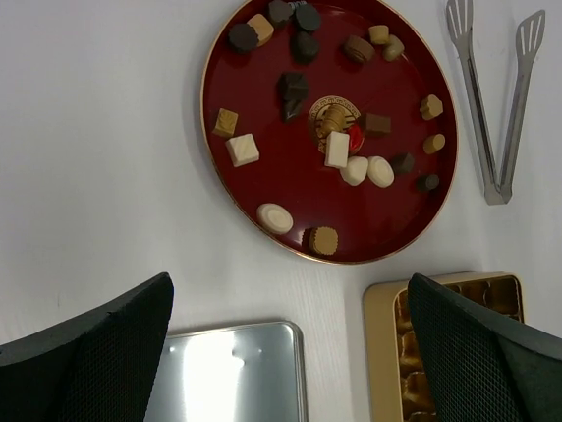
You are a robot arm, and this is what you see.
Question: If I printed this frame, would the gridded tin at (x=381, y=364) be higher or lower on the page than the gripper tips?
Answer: Lower.

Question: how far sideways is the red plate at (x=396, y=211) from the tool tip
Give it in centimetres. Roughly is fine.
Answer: Right 12 centimeters.

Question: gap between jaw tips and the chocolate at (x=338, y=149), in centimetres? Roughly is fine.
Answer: About 28 centimeters.

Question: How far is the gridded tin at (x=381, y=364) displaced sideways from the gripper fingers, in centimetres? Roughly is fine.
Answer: Right 9 centimeters.

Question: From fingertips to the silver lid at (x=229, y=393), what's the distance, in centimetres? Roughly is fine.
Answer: About 26 centimeters.

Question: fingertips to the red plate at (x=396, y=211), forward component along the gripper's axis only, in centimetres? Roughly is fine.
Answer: About 23 centimeters.

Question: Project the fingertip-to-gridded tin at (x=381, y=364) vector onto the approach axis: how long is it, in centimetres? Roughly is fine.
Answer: About 7 centimeters.

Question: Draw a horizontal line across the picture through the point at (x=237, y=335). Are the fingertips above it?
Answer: Yes.

